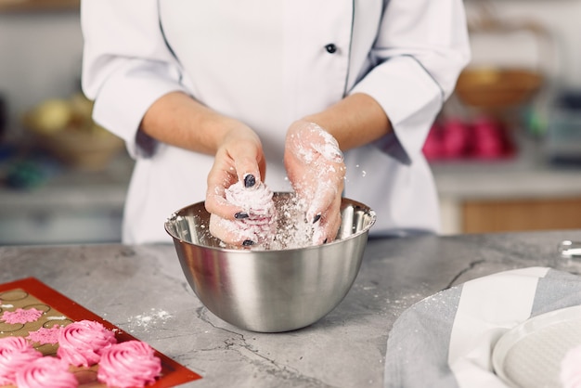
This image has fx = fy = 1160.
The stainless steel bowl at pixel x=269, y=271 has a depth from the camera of 124.5 cm.
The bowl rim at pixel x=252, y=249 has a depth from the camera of 131.4 cm.
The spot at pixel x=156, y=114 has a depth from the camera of 163.1 cm.
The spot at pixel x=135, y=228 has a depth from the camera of 183.9 cm.
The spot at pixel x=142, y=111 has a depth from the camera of 163.9 cm.
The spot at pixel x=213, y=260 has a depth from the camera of 125.4 cm.
